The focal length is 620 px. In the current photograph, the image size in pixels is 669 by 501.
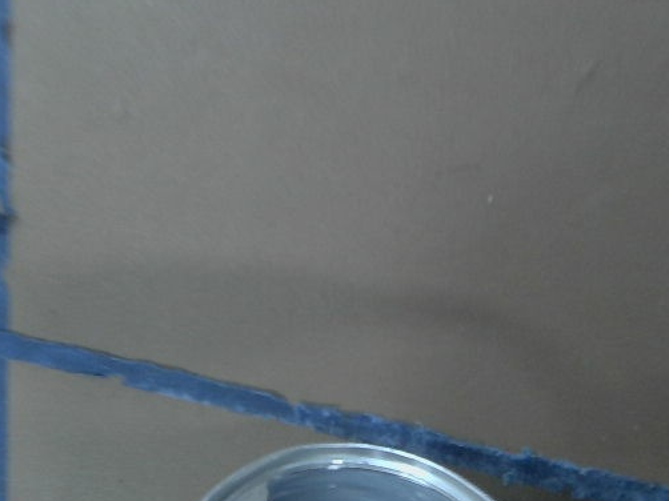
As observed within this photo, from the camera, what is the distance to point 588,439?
0.628ft

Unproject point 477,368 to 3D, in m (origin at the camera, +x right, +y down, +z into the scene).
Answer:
(0.044, 0.037, 0.194)

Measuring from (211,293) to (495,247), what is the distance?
92 millimetres

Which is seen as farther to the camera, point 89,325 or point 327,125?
point 89,325

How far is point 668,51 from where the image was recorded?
171 millimetres

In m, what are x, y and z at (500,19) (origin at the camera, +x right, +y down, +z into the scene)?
(0.046, -0.064, 0.176)

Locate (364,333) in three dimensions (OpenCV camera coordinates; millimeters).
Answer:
(10, 27, 198)

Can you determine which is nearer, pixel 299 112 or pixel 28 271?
pixel 299 112

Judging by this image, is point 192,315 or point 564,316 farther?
point 192,315

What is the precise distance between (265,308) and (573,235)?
0.097 metres

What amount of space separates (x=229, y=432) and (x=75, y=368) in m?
0.061

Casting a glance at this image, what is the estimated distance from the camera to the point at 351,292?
19.7 centimetres

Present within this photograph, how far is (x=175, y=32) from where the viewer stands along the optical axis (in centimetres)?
19.2

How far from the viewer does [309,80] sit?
0.188 metres

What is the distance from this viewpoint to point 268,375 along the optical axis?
8.11 inches

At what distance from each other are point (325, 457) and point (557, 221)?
3.73 inches

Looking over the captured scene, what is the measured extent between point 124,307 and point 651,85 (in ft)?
0.575

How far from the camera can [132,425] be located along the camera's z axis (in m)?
0.218

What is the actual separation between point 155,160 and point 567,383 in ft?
0.481

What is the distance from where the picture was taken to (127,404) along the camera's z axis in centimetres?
21.7

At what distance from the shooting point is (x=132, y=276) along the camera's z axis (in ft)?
0.685
